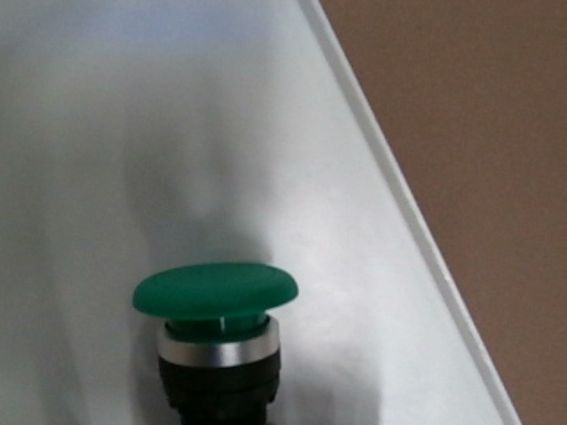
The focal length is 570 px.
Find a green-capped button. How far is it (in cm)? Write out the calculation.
Pixel: (208, 301)
Opposite edges: (134, 301), (286, 301)
Span in the image = 286 − 134 = 152 px
Physical span ≈ 3.5 cm
Depth = focal length × physical span ÷ span in the image = 570 × 3.5 ÷ 152 = 13.1 cm
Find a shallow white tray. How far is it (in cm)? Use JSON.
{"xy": [85, 110], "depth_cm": 14.5}
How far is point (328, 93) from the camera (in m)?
0.15
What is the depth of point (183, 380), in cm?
13.0
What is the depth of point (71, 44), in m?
0.14
